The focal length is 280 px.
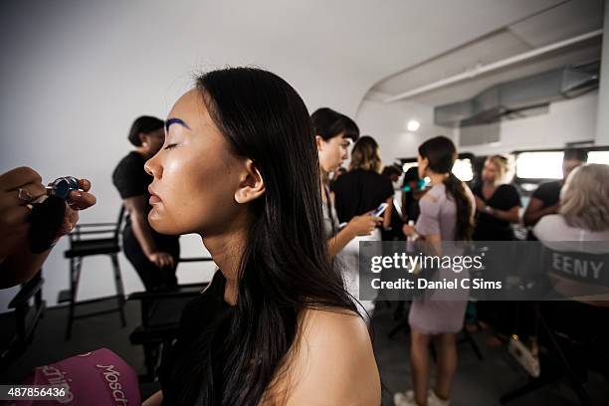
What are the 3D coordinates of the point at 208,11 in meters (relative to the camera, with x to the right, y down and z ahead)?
(-0.70, -1.39, 2.02)

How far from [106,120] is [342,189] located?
1.99 m

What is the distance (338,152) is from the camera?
140cm

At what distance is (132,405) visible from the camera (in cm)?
48

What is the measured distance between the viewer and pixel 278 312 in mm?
512

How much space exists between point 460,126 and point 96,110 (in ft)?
23.6

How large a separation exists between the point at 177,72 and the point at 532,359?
2842 millimetres

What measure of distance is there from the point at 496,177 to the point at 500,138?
3922mm

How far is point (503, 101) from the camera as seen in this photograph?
5.12 meters

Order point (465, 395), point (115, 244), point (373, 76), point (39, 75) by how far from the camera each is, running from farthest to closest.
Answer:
1. point (373, 76)
2. point (115, 244)
3. point (465, 395)
4. point (39, 75)

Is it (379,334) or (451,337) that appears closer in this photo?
(451,337)

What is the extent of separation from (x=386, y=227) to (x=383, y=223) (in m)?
0.07

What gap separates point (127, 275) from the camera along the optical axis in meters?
2.87

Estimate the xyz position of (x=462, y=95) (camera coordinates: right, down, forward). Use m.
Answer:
(3.30, -2.26, 5.82)

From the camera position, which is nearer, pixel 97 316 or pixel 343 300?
pixel 343 300

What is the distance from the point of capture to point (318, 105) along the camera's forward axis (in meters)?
2.02

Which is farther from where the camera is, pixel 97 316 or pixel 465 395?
pixel 97 316

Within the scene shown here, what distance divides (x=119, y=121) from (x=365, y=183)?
2128mm

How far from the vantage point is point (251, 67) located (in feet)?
2.04

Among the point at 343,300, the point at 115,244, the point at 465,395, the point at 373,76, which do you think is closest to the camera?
the point at 343,300

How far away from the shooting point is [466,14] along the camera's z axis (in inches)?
105

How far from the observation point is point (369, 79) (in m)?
3.42

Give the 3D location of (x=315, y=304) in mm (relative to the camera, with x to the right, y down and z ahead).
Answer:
(20, 179, 492)
